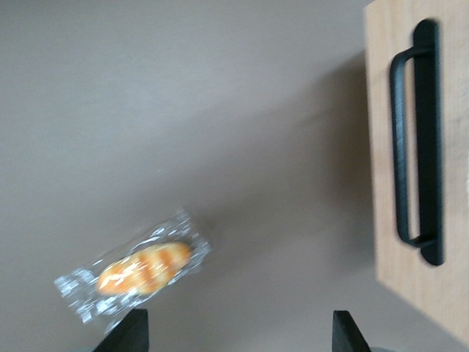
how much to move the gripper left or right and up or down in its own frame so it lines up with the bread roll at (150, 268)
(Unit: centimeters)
left by 14.7, down by 9.4
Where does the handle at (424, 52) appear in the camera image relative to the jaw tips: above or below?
above
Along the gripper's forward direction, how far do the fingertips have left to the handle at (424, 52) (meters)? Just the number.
0.110
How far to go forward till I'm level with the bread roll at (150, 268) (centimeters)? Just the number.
27.9
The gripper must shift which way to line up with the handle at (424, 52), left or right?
right
